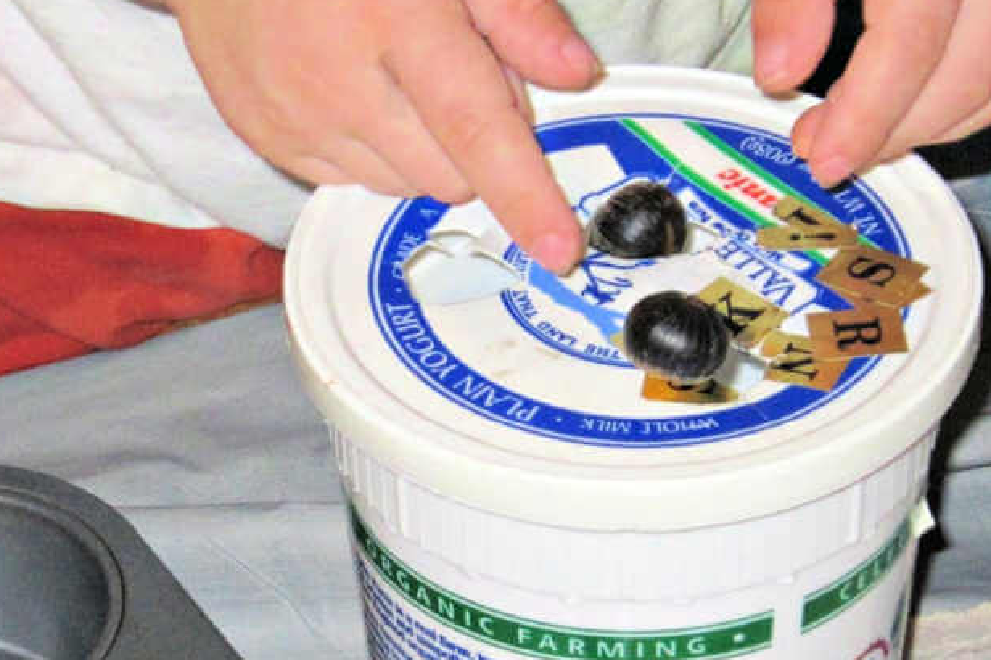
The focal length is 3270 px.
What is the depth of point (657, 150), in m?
0.590
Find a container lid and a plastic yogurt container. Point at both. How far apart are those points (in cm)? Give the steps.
Container lid: pixel (557, 335), depth ≈ 55.0 cm
Plastic yogurt container: pixel (633, 548), depth ≈ 51.9 cm
Difference across the image ≈ 3.7 cm
Depth difference = 55.0 − 51.9 = 3.1 cm
Distance = √(difference across the image² + depth difference²) = √(3.7² + 3.1²) = 4.8 cm
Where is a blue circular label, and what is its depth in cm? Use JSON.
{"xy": [612, 287], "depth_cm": 55.9}
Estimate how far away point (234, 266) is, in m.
0.779
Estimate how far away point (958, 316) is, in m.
0.542
